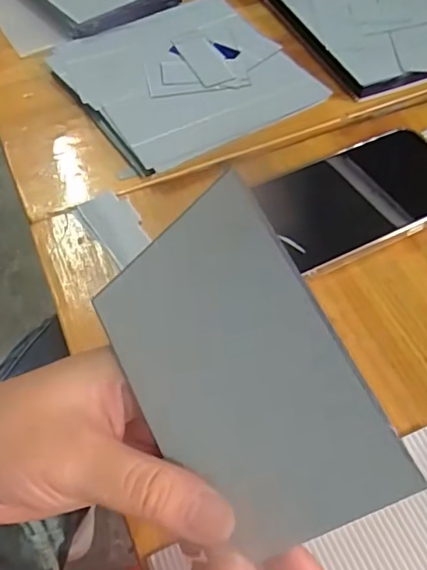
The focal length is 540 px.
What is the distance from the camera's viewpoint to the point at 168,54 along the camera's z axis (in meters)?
0.427

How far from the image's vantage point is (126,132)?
0.386 m

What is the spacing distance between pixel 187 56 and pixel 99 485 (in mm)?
361

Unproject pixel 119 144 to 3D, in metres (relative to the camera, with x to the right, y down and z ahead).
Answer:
(-0.068, -0.102, 0.390)

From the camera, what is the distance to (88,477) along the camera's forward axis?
173 millimetres

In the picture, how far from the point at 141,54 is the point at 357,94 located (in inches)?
6.76

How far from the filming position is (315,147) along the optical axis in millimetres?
400

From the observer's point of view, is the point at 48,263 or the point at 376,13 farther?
the point at 376,13

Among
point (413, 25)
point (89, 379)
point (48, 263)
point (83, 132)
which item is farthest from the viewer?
point (413, 25)

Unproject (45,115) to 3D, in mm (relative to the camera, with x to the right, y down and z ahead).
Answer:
(-128, -129, 408)

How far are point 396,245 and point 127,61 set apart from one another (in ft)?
0.818

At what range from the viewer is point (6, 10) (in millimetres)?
492

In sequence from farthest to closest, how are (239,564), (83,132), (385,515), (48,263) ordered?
(83,132)
(48,263)
(385,515)
(239,564)

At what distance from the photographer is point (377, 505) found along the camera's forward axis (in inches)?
5.84

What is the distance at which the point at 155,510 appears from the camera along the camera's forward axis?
0.168m

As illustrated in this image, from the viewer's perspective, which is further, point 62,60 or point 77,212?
point 62,60

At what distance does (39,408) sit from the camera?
18.9 centimetres

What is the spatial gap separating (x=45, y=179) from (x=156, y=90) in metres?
0.110

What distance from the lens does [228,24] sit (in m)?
0.457

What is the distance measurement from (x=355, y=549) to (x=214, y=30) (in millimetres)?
396

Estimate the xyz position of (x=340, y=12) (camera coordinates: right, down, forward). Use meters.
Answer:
(0.109, -0.234, 0.460)

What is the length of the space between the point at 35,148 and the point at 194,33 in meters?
0.169
